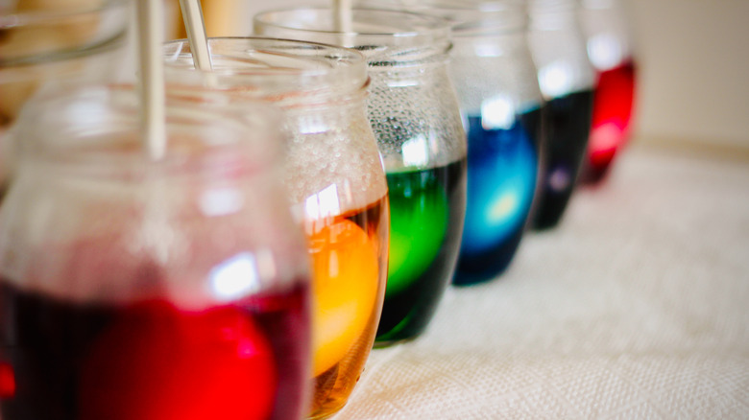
Given the blue dyed liquid at (497,195) and the jar neck at (270,72), return the one farther from the camera.
blue dyed liquid
Need the clear glass jar at (404,149)'s length. [cm] Leave out the unit.
10.6
What is the longest measurement of the jar rim at (119,134)? [cm] Leave out the unit.
6.9
